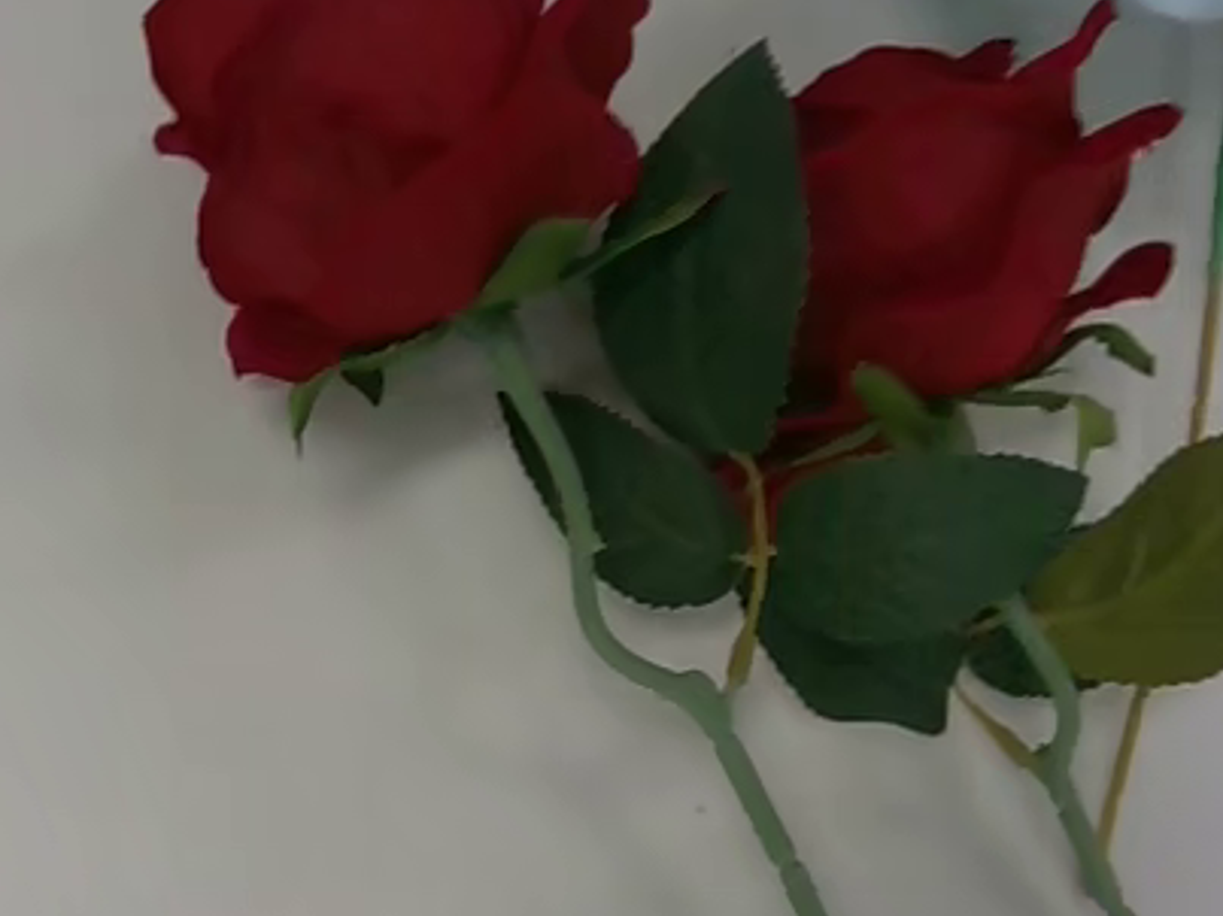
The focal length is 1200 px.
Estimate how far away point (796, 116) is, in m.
0.20
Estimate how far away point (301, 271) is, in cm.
18.0
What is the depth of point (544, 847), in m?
0.24
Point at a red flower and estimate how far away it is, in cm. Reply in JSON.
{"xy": [380, 134], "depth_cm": 17.2}
